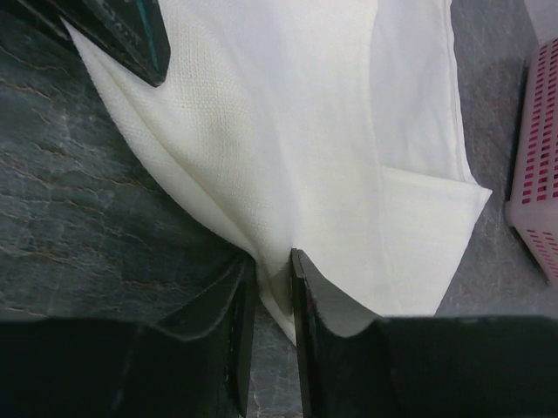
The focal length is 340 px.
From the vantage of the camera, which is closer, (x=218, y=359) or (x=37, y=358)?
(x=37, y=358)

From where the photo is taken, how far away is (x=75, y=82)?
0.117m

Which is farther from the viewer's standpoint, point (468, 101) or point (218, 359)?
point (468, 101)

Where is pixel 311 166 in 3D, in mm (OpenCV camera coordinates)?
(18, -23, 178)

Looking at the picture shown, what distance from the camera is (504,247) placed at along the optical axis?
0.350 meters

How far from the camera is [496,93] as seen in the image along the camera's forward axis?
1.237 feet

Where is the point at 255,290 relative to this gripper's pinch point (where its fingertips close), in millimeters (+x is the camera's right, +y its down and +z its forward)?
(-8, 14, -1)

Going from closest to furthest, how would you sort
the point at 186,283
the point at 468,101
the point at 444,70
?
the point at 186,283 < the point at 444,70 < the point at 468,101

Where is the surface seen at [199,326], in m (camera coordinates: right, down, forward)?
(-0.016, 0.024, 0.071)

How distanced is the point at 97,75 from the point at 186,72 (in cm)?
2.7

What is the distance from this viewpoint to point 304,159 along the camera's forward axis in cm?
17.5

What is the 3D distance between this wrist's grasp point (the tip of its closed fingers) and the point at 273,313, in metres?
0.028

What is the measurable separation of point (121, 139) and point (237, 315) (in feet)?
0.254

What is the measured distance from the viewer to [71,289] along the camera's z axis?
11.1 centimetres

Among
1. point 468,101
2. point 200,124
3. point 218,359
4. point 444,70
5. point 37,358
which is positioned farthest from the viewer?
point 468,101

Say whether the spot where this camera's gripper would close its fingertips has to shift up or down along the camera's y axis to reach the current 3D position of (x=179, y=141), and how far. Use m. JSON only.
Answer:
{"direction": "up", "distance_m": 0.043}

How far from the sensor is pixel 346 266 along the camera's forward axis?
186 mm

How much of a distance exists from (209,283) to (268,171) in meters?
0.052

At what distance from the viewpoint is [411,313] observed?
0.714 feet

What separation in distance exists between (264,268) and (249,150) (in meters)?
0.050

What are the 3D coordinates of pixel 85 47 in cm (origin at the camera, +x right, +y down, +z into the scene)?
(-4.8, -4.1, 8.4)

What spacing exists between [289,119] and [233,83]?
5.6cm

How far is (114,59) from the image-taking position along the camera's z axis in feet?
0.291

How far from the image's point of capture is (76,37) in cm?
8.1

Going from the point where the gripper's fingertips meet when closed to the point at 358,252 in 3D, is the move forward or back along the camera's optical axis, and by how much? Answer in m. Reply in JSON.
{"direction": "forward", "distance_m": 0.044}

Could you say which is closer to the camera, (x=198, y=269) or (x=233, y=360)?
(x=233, y=360)

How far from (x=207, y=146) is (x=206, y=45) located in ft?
0.112
